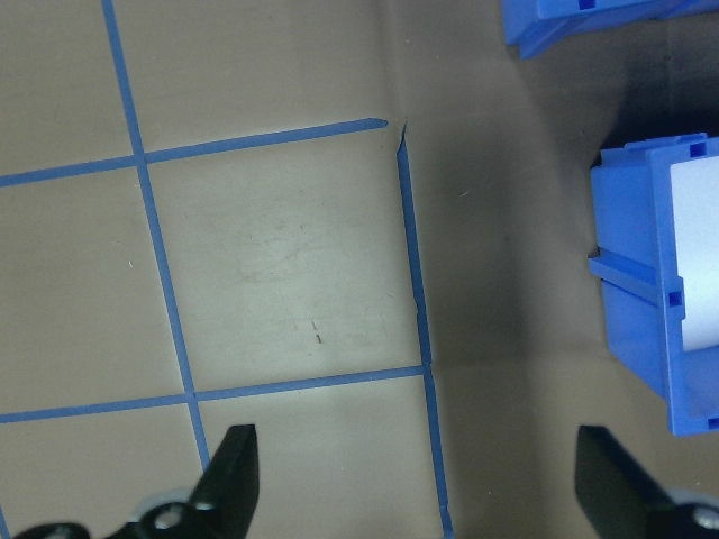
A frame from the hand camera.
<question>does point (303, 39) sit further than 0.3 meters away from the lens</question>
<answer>Yes</answer>
